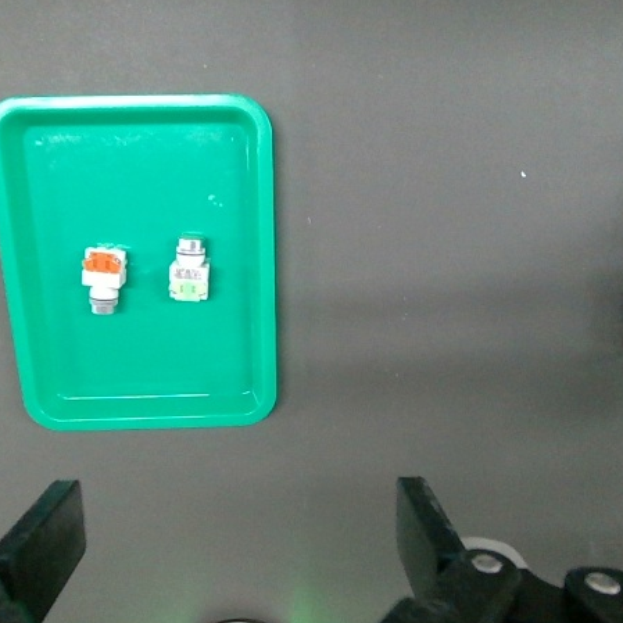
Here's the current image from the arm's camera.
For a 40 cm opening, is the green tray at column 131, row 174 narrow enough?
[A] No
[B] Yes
[B] Yes
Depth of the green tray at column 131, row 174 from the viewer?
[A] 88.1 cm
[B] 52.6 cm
[B] 52.6 cm
